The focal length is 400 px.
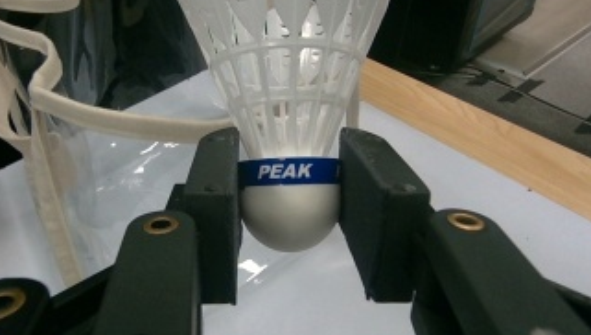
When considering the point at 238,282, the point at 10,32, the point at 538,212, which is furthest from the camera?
the point at 538,212

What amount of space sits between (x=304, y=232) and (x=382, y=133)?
0.363 m

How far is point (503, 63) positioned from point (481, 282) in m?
1.981

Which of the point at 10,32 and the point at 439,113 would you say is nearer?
the point at 10,32

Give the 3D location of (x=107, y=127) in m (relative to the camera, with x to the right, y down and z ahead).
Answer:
(-0.073, -0.015, 0.149)

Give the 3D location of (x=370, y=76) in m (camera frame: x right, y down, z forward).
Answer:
(0.102, -0.125, 0.561)

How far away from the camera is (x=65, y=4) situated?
0.938ft

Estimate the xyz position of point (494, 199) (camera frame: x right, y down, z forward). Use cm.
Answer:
(17.7, 2.9, 37.5)

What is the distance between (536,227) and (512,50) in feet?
5.810

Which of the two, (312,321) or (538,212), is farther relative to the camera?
(538,212)

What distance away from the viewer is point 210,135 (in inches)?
4.28

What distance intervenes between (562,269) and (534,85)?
158.4 cm

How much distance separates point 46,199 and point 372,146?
6.76 inches

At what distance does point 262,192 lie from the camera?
3.81 inches

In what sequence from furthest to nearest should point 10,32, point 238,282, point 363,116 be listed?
1. point 363,116
2. point 238,282
3. point 10,32

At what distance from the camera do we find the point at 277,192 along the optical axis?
9.6 cm

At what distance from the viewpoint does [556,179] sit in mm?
416

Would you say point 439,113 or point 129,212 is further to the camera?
point 439,113

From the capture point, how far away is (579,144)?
1.421 m

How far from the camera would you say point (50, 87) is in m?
0.179

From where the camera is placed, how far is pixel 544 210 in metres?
0.364

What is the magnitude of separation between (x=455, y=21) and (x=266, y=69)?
1.610 m

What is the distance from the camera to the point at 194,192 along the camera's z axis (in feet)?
0.251
